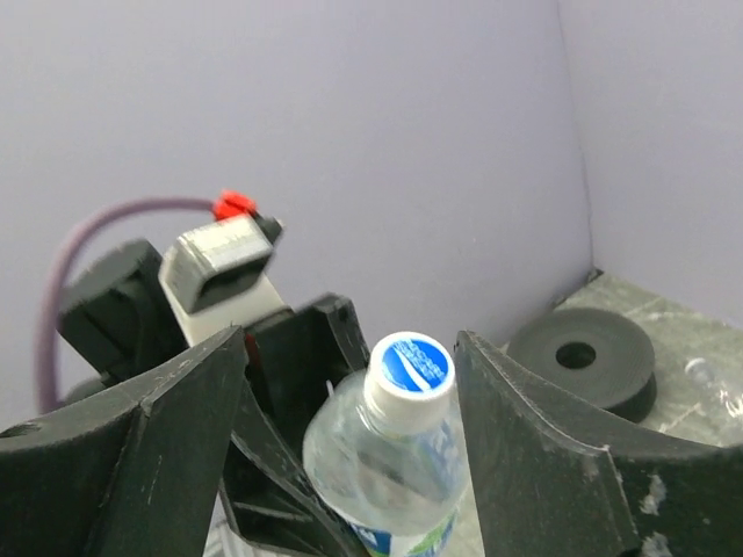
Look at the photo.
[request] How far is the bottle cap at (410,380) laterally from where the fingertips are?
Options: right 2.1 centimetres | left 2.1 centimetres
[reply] right 2.1 centimetres
